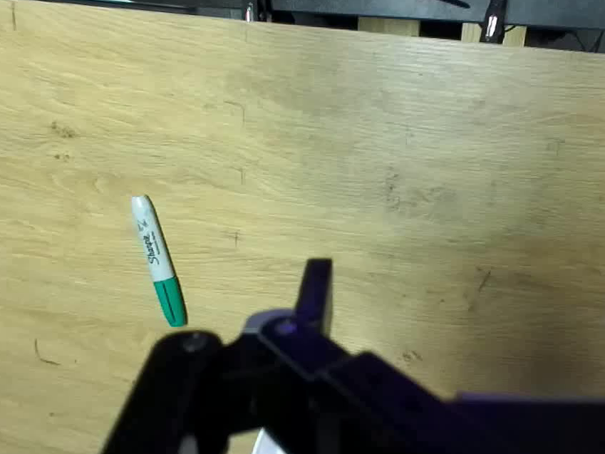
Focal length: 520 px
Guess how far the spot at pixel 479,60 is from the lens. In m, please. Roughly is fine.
Looks like 0.42 m.
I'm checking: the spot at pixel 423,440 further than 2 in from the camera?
yes
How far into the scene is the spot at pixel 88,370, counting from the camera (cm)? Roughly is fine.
Its depth is about 63 cm.
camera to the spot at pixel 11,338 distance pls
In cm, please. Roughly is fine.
The camera is 65 cm from the spot at pixel 11,338.
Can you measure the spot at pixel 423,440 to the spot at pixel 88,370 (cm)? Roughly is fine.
Around 63 cm.
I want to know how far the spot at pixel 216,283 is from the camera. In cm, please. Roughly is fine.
55 cm or so.
